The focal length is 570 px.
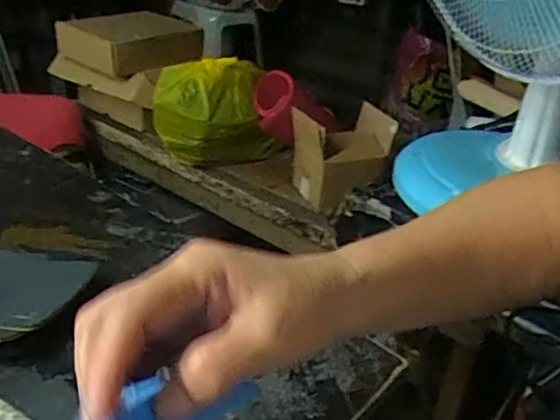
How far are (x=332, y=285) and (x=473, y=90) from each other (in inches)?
31.06

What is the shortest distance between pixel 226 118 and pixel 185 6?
104.5cm

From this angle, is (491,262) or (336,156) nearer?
(491,262)

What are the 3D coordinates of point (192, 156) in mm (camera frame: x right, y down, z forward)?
(-182, -111, 1181)

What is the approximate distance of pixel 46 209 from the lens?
0.54 metres

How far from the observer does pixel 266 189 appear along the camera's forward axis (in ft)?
3.76

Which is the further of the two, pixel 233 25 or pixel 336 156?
pixel 233 25

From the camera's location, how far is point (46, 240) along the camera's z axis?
1.663 feet

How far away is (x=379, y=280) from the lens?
27.9cm

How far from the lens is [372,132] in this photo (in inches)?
43.09

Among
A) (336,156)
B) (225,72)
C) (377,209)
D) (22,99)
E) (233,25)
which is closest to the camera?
(377,209)

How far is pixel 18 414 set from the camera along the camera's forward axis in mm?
325

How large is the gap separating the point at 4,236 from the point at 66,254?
0.228 feet

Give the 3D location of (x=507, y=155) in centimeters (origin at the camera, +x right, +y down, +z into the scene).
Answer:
(30.7, -7.4, 77.2)

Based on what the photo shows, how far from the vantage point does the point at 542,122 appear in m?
0.72

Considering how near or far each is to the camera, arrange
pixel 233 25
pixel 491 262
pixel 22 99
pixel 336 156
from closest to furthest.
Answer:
1. pixel 491 262
2. pixel 336 156
3. pixel 22 99
4. pixel 233 25

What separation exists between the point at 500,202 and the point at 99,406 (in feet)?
0.86

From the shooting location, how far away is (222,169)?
1.19 m

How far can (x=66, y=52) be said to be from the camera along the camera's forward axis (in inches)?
51.61

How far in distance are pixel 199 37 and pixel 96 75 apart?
25.4 cm

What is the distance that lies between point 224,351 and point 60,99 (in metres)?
1.30

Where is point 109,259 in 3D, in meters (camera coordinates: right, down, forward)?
(-0.143, 0.041, 0.480)

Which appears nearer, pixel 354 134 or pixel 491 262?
pixel 491 262
